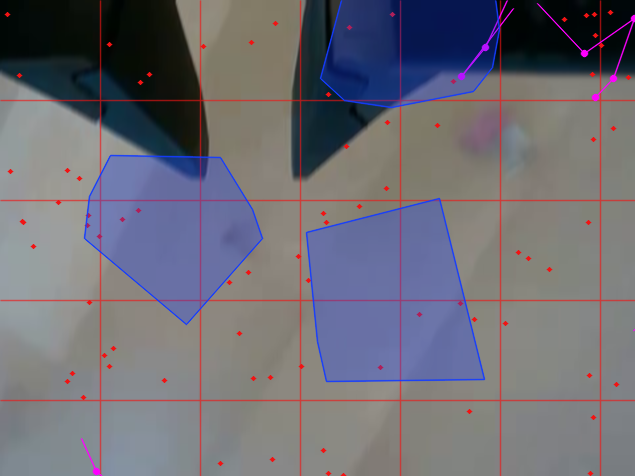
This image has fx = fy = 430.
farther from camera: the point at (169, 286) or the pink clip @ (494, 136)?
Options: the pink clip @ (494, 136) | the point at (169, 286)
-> the point at (169, 286)
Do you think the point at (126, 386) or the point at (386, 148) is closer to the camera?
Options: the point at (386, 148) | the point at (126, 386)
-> the point at (386, 148)
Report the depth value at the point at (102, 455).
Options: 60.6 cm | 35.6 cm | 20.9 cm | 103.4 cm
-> 20.9 cm
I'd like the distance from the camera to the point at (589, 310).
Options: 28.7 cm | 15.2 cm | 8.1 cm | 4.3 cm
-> 15.2 cm
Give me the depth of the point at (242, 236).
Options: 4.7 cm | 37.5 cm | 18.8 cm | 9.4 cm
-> 18.8 cm
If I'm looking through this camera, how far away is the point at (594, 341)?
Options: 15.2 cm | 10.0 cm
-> 15.2 cm
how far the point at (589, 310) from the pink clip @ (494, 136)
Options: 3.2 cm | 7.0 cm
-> 7.0 cm
